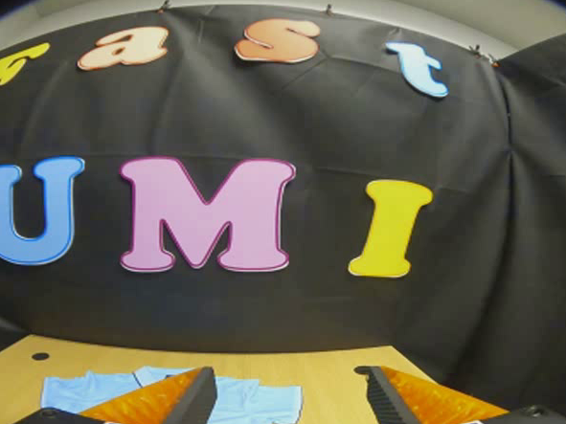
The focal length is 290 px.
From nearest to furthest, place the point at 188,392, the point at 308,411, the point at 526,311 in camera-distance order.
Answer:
the point at 188,392
the point at 308,411
the point at 526,311

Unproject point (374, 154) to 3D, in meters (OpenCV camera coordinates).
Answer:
(0.208, -0.158, 0.635)

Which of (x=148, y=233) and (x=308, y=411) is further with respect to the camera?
(x=148, y=233)

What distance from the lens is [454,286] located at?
0.688 meters

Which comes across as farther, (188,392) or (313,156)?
(313,156)

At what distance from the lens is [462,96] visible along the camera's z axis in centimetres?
63.2

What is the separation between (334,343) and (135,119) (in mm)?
818

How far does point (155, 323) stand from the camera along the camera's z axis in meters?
0.623

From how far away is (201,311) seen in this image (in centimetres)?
63.7

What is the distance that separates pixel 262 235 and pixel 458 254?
20.91 inches

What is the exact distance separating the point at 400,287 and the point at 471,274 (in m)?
0.228

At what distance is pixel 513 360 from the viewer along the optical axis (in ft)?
1.659

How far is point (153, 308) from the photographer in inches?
24.22

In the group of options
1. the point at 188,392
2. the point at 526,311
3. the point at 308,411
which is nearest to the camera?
the point at 188,392

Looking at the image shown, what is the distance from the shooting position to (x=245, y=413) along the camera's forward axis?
0.406 meters

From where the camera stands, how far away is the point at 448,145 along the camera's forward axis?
25.67 inches

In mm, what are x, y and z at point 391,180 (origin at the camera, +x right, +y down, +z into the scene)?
(252, -93, 650)

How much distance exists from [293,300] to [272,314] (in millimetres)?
67

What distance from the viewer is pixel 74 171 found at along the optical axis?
522mm

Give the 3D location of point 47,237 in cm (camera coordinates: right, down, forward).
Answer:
(-58.6, 2.9, 52.5)

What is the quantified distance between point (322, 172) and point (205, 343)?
0.554 m

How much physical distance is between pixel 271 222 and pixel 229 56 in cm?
45.6

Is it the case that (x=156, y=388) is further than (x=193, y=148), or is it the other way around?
(x=193, y=148)
